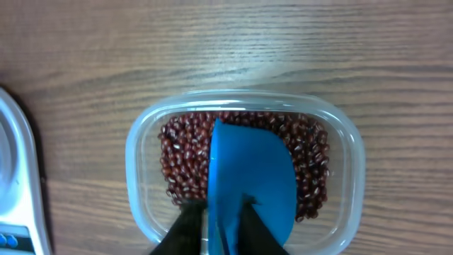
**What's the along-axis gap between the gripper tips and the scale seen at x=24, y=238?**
107 millimeters

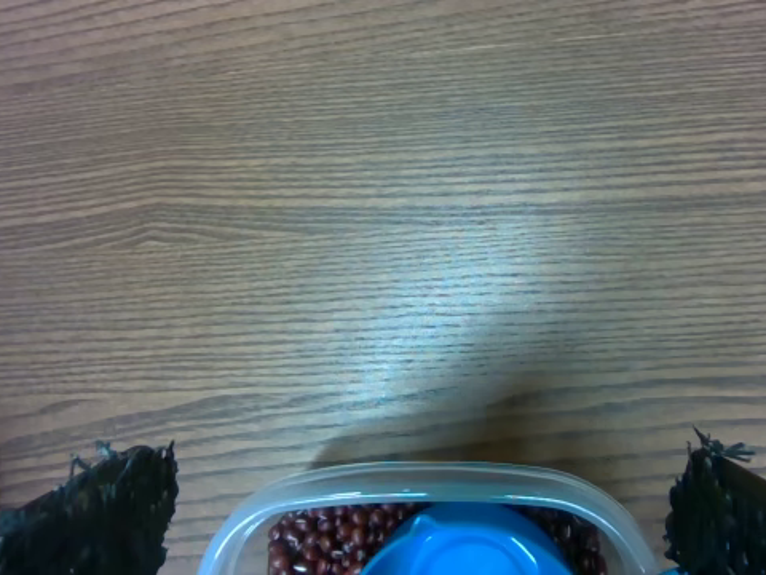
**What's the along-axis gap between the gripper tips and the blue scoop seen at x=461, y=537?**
45 millimeters

